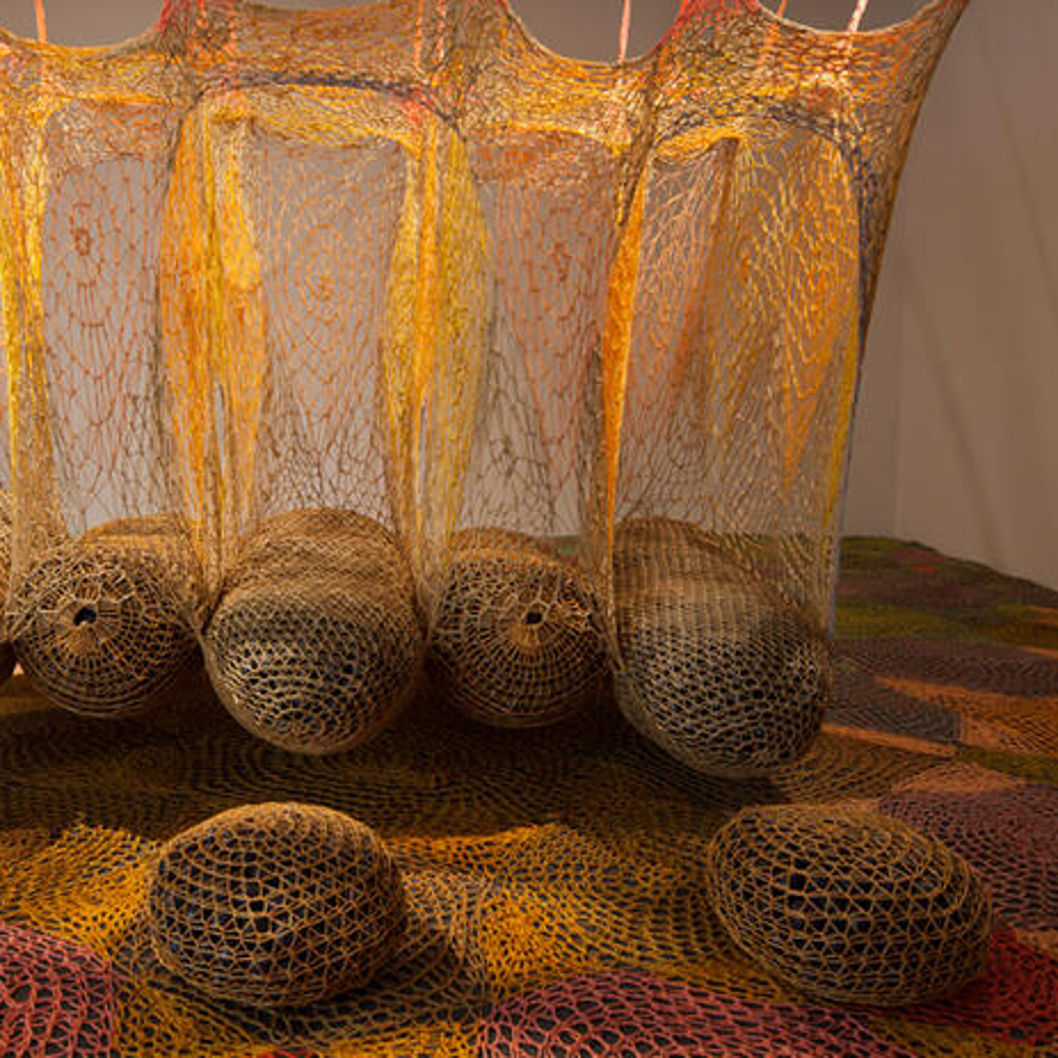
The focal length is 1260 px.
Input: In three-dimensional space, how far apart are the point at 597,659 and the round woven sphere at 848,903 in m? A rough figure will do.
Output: About 0.9 m.
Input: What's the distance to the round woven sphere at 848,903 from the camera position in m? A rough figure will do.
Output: About 2.1 m.
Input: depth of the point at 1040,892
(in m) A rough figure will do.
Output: About 2.4 m.
